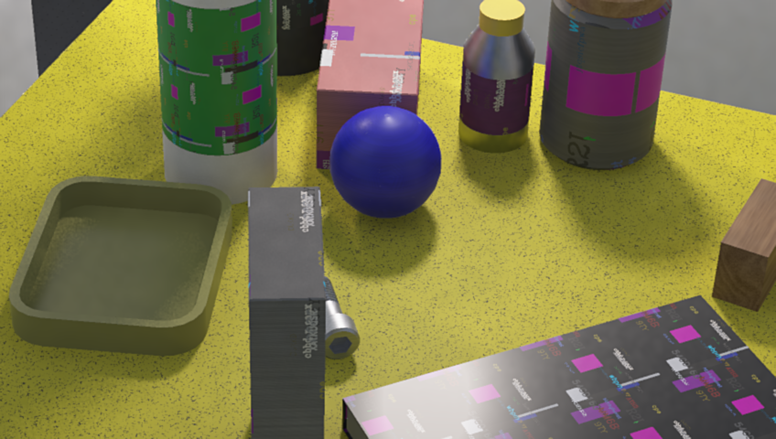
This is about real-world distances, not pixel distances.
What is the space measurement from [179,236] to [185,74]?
0.105 metres

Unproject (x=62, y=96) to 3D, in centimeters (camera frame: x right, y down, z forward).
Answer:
(-23.1, -8.7, 134.3)

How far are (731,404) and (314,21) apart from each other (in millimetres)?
450

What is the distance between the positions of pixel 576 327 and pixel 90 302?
0.980ft

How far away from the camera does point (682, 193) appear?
1271 millimetres

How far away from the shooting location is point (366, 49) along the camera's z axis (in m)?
1.283

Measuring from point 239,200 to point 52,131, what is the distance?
0.510 ft

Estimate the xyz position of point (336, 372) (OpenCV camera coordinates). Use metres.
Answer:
(-0.031, 0.091, 1.118)

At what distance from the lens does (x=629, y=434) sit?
41.25 inches

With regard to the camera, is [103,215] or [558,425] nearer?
[558,425]

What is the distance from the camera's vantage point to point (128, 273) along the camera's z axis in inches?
46.51

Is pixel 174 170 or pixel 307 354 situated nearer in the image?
pixel 307 354

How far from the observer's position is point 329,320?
1118 mm

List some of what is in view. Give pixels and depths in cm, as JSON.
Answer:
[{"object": "bottle", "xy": [497, 80], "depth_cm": 126.6}, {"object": "ball", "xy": [385, 162], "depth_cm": 119.1}]

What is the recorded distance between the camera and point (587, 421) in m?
1.056

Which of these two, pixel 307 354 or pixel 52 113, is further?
pixel 52 113

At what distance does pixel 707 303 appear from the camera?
1141 millimetres

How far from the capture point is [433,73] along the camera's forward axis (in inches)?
54.37
